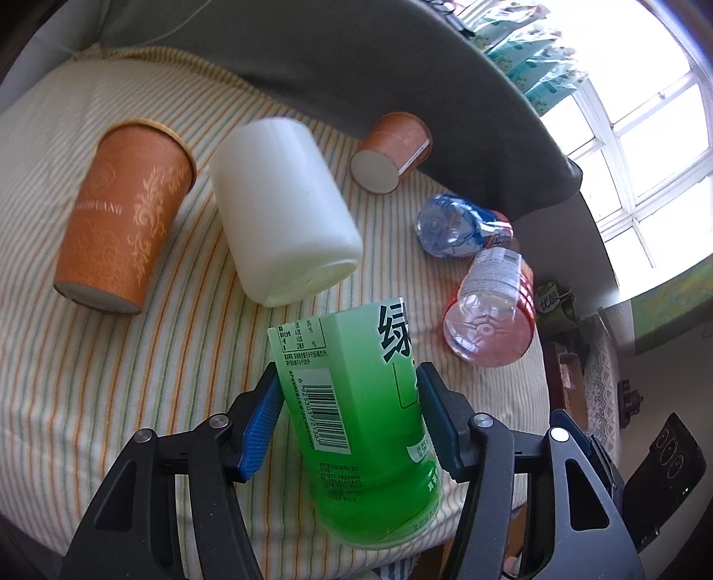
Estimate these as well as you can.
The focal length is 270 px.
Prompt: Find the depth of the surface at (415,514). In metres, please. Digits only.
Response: 0.087

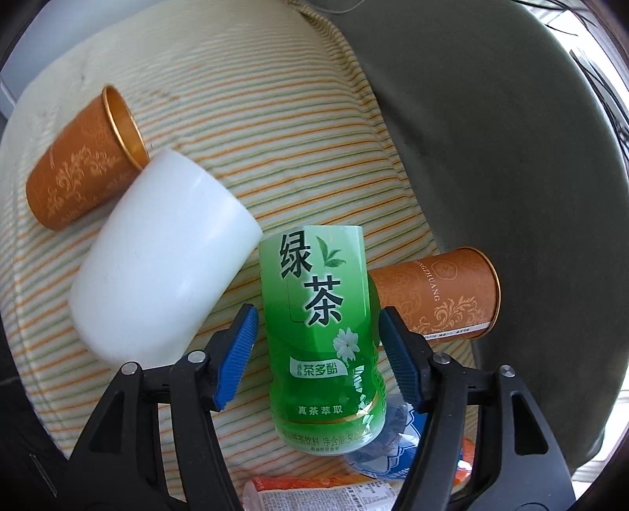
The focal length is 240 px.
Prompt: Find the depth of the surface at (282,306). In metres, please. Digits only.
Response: 0.105

